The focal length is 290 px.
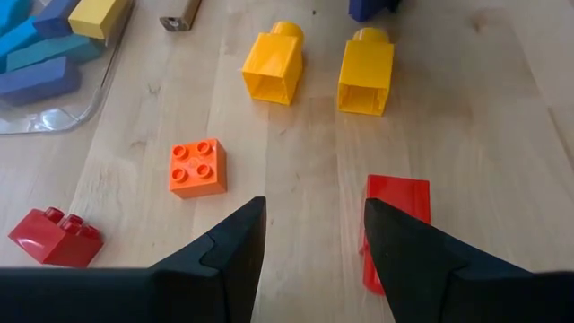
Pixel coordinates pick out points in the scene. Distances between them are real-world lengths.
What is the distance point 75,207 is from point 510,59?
331mm

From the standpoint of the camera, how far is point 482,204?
0.561 feet

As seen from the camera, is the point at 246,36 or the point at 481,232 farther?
the point at 246,36

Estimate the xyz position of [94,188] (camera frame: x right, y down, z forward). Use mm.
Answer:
(-141, 18, 208)

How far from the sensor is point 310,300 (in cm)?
16.1

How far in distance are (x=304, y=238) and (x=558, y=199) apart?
0.489 ft

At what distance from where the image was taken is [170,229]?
18.8 centimetres

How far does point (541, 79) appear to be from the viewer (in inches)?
7.88

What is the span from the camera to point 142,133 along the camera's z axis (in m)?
0.223

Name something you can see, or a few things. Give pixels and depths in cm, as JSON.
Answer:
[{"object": "red block", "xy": [405, 193], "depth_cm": 14.8}, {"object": "orange block", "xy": [198, 168], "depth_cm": 18.0}]

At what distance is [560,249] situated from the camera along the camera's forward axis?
0.156m

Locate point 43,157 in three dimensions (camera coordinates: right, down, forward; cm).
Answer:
(-19.3, -0.5, 22.5)

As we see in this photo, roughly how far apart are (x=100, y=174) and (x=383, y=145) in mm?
204

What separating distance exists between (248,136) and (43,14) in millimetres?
215

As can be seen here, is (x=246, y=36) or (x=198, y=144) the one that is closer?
(x=198, y=144)

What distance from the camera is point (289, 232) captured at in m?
0.178

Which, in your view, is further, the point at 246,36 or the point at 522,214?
the point at 246,36

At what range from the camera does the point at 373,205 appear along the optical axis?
0.322 feet
